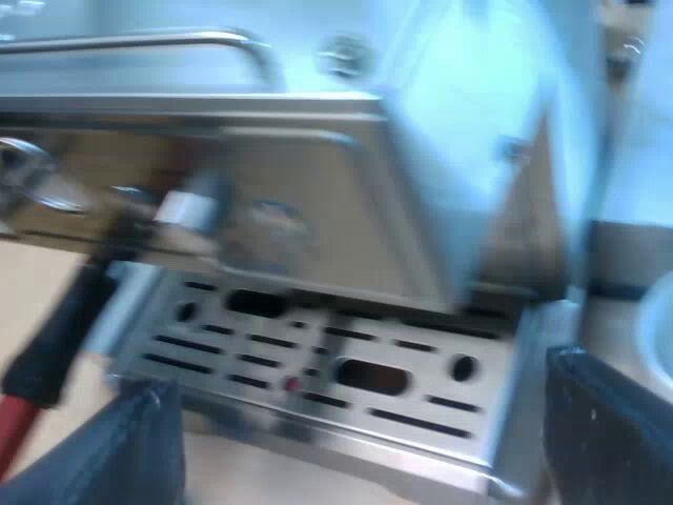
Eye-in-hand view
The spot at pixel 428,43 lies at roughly 16.4 cm from the camera.
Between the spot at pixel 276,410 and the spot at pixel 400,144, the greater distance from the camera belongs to the spot at pixel 276,410.
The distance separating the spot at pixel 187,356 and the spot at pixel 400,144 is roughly 35.0 cm.
